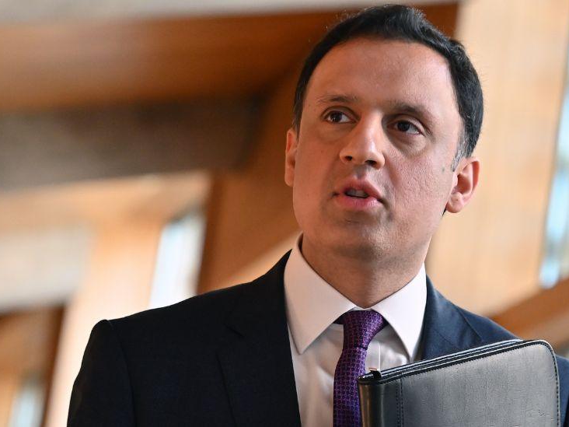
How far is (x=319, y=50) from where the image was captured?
401 centimetres

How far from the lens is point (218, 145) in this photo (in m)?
14.8

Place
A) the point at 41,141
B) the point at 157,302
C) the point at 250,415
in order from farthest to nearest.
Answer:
the point at 157,302 → the point at 41,141 → the point at 250,415

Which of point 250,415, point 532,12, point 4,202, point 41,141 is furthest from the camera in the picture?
point 4,202

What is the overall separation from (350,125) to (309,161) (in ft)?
0.29

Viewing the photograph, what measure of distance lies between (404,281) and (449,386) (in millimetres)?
747

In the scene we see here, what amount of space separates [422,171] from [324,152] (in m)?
0.16

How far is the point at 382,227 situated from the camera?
354 cm

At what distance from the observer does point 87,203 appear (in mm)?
19326

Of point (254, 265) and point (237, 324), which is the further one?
point (254, 265)

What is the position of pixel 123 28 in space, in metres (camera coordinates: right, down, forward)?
(-0.70, -0.81, 10.04)

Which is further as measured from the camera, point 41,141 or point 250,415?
point 41,141

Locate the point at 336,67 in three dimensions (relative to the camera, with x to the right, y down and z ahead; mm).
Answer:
(86, -244, 3825)

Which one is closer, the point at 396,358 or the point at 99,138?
the point at 396,358

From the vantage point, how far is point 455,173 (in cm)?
396

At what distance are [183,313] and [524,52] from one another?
7262 millimetres

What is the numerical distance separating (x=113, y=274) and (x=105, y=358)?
62.1ft

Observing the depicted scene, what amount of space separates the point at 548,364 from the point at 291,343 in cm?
56

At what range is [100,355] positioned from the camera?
3507 mm

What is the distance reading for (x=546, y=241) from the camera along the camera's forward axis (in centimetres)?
1083

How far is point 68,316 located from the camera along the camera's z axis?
24493 millimetres

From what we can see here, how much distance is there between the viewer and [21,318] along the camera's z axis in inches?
1069

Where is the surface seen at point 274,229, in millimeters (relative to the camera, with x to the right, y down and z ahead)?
(-62, 96, 13471)
